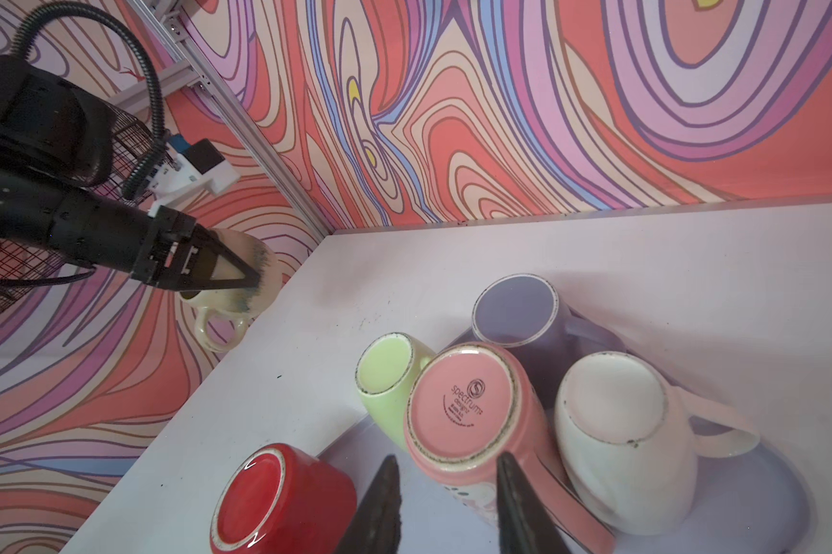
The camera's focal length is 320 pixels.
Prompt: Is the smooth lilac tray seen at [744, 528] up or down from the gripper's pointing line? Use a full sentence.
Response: In the end effector's frame, pointing straight at the smooth lilac tray seen at [744, 528] requires the gripper to move down.

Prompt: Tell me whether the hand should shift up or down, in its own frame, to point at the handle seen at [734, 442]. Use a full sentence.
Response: For pointing at the handle seen at [734, 442], the required vertical shift in the end effector's frame is down.

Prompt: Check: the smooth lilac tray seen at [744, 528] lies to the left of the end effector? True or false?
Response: False

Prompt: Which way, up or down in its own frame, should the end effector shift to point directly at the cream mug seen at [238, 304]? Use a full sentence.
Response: To aim directly at the cream mug seen at [238, 304], the end effector must shift, in its own frame, down.

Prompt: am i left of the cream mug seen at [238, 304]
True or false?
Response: False

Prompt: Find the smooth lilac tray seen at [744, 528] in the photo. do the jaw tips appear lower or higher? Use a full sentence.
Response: The jaw tips are higher in the photo.

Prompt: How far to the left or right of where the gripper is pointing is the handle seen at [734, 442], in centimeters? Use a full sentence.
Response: The sideways correction needed to align the end effector with the handle seen at [734, 442] is 18.7 cm to the right.

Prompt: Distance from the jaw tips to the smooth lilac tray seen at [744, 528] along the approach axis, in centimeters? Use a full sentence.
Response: For the fingertips to be even with the smooth lilac tray seen at [744, 528], the arm must advance 4.8 cm.

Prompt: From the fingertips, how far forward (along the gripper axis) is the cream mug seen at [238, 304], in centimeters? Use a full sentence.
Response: Counting only the direction the gripper points, the cream mug seen at [238, 304] is ahead of the jaw tips by 27.2 cm.

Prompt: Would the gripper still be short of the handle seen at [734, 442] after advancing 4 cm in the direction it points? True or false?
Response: True

